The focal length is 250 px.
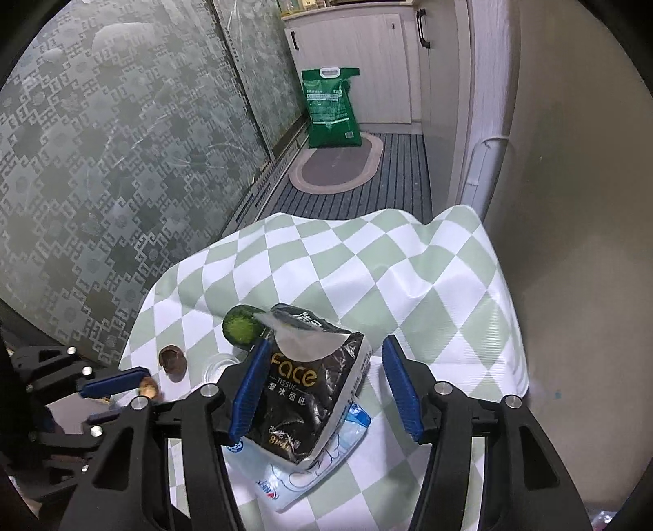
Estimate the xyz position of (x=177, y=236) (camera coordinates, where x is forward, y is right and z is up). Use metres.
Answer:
(0.553, -0.376, 0.099)

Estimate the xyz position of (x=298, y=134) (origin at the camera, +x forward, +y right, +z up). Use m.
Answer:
(1.115, -0.139, 0.707)

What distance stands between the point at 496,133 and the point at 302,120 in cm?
115.9

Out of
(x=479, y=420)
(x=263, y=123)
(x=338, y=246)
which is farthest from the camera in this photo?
(x=263, y=123)

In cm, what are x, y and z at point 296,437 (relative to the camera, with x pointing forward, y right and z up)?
(9.1, -1.3, -6.9)

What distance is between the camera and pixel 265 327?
0.437 feet

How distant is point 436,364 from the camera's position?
0.12 metres

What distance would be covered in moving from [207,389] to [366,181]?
0.97m

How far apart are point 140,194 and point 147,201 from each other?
0.03 meters

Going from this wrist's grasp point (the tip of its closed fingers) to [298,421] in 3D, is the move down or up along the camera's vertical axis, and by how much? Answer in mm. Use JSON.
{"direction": "down", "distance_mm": 27}

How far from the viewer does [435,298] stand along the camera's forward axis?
0.13 m

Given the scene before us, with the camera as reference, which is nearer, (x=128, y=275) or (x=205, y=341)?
(x=205, y=341)

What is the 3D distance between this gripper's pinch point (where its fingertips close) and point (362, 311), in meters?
0.03

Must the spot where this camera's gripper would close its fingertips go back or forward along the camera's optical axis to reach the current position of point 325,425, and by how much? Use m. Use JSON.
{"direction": "back", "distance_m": 0.037}

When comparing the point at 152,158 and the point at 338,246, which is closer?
the point at 338,246

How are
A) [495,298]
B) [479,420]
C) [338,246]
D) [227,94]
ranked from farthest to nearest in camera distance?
[227,94] → [338,246] → [495,298] → [479,420]

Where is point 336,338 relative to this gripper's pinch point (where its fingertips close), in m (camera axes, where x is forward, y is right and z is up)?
(-0.014, 0.004, 0.007)

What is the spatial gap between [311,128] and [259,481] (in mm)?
1285

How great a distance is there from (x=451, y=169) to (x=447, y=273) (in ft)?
1.14

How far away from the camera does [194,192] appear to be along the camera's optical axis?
1.914ft

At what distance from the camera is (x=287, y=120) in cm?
104.3

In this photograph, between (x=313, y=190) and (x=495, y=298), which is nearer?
(x=495, y=298)

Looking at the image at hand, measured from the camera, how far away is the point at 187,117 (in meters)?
0.49

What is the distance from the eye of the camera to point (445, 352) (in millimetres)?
123

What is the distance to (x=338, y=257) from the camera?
0.581 ft

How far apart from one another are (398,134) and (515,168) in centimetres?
106.1

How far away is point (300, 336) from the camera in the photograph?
0.394 ft
